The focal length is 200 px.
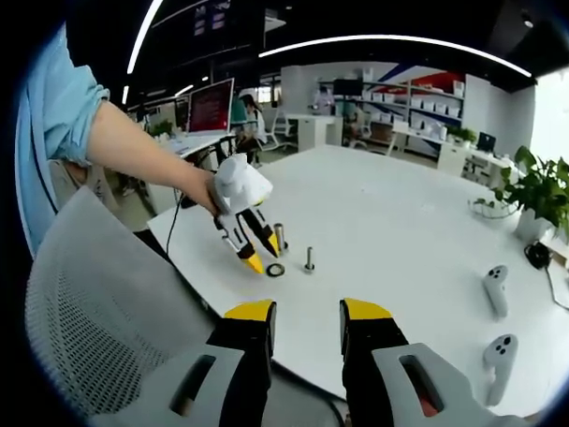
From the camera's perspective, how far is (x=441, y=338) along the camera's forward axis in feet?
0.629

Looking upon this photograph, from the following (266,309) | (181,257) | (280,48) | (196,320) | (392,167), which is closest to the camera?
(266,309)

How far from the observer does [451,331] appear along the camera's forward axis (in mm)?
193

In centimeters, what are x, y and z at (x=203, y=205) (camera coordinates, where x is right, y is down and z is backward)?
(-12.9, -1.2, -29.6)

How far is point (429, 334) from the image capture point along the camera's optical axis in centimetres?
20.6

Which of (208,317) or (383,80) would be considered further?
(383,80)

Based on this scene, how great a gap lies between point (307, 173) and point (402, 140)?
5.025 m

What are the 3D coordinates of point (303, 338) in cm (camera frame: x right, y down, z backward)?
(2.4, 18.3, -24.7)

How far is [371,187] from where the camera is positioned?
0.671 m

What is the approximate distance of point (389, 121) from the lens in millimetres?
4326

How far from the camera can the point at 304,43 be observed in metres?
3.601

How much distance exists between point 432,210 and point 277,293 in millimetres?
550

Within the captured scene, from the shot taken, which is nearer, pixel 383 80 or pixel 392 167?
pixel 392 167

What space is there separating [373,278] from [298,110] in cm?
638.6

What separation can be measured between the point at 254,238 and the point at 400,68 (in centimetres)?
591.2

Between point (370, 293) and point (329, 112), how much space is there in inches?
187.87

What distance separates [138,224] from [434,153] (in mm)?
6378

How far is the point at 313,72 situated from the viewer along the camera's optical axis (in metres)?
4.955

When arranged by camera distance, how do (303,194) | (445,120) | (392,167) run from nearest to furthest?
(303,194) < (392,167) < (445,120)

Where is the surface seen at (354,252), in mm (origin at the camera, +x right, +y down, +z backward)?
(147, 83, -398)

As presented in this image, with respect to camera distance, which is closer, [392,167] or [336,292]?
[336,292]

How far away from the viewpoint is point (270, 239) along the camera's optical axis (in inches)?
14.23

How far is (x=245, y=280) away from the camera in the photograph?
1.161 ft
